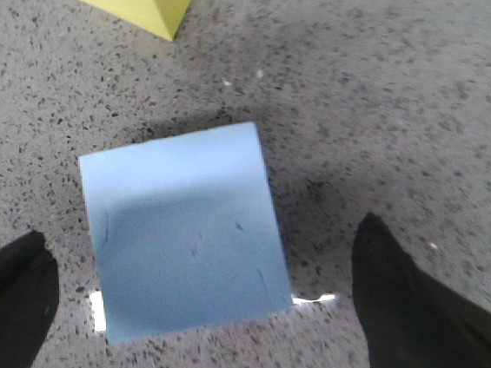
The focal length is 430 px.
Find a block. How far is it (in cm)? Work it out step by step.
Location: (189, 247)
Edge pixels: (168, 138), (201, 326)
Size in pixels = √((201 - 168)² + (326 - 138)²) = 191 px
Actual size ≈ 5.9 cm
Depth = focal length × actual size / size in pixels = 430 × 5.9 / 191 = 13.3 cm
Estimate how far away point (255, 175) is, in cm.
13.4
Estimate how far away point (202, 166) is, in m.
0.13
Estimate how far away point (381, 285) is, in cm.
9.0
